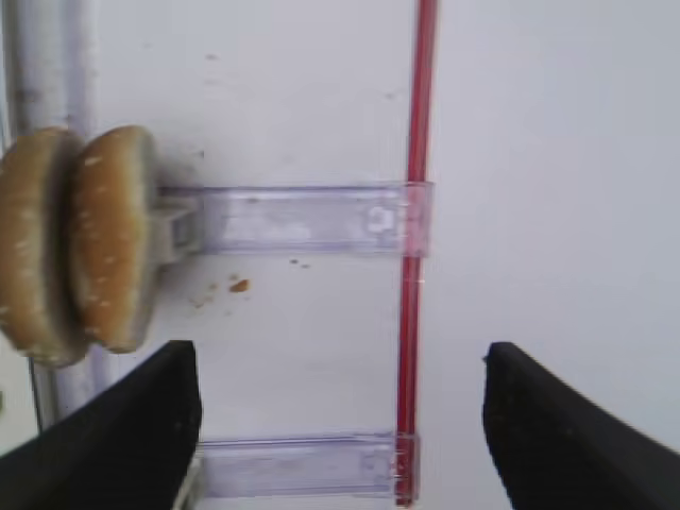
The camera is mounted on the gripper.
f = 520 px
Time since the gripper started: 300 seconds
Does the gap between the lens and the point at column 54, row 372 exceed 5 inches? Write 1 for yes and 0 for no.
1
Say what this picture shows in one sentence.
It shows a blurry close view of two bun-like items beside clear plastic dividers on a white surface, with a robot gripper's dark fingers at the bottom.
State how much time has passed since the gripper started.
300 seconds have passed since the gripper started.
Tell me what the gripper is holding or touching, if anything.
Nothing that can be seen.
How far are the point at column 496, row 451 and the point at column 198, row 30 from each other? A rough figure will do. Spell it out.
Eight inches
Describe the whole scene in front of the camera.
A white surface is crossed by a red strip, with clear plastic pieces reaching from it towards the left. Two golden-brown pieces that look like bread buns stand side by side at the left, and a few brown crumbs lie on the surface. Two dark gripper fingers come in from the bottom of the view.
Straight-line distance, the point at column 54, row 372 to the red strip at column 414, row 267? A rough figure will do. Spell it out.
Eight inches
